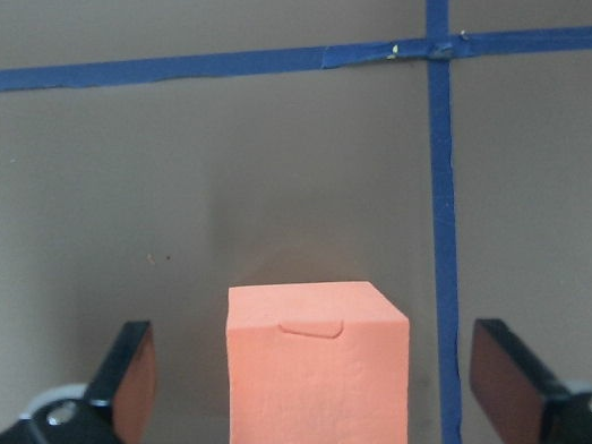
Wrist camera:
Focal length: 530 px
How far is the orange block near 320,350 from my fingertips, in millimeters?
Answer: 10 millimeters
